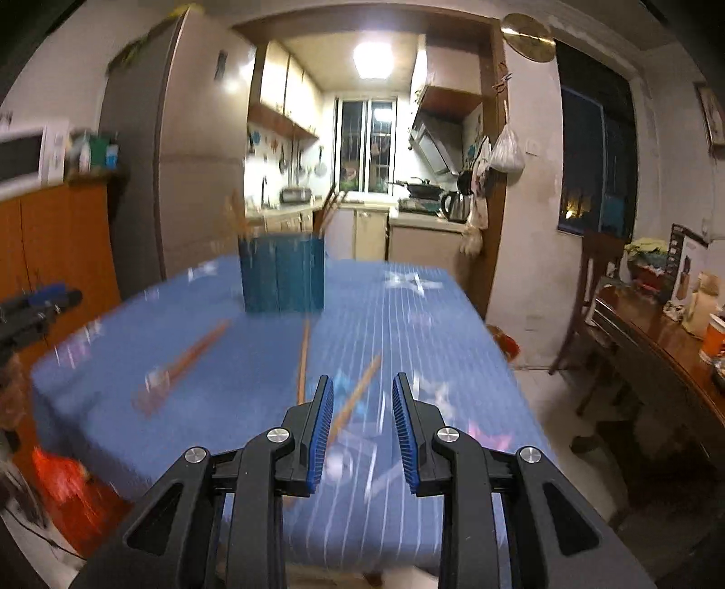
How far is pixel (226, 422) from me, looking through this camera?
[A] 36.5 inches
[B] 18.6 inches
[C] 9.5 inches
C
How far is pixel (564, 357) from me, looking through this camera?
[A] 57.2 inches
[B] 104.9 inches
A
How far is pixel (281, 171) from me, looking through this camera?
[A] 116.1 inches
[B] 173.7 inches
A
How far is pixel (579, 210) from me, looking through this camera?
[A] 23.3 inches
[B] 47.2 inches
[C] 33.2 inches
B
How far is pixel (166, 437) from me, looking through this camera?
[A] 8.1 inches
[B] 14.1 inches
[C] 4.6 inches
A
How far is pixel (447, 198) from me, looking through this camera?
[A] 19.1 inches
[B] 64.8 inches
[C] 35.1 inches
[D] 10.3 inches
B
